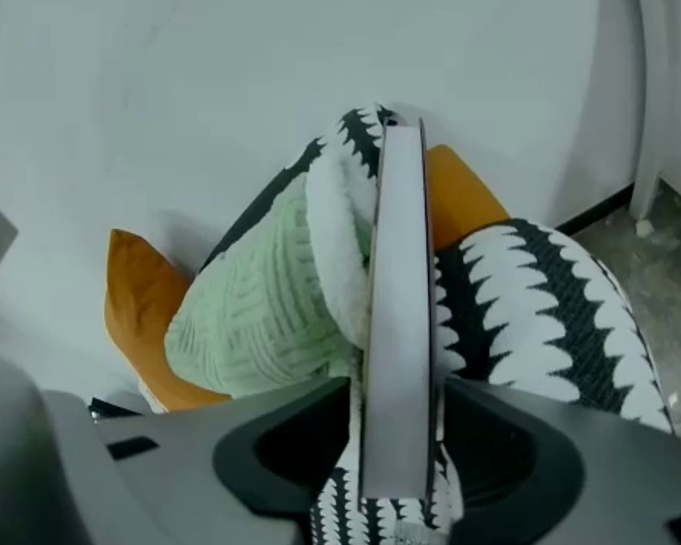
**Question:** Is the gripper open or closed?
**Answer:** It is partly open, with its jaws on either side of a thin, pale-edged object.

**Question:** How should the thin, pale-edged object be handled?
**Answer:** Grip it firmly but gently by its flat sides and keep it level so it doesn't slip or bend.

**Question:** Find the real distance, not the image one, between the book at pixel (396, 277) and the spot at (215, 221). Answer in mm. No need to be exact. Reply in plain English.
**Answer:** I'd say 479 millimetres.

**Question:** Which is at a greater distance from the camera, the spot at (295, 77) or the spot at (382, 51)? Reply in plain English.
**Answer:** the spot at (295, 77)

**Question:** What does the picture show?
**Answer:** A gripper's two jaws are on either side of a thin, upright object with a pale edge, in front of patterned, green and orange cushions or fabrics against a white wall.

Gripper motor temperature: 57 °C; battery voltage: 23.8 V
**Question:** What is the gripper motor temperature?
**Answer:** 57 °C

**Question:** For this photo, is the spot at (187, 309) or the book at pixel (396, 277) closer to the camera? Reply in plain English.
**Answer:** The book at pixel (396, 277) is the nearer one.

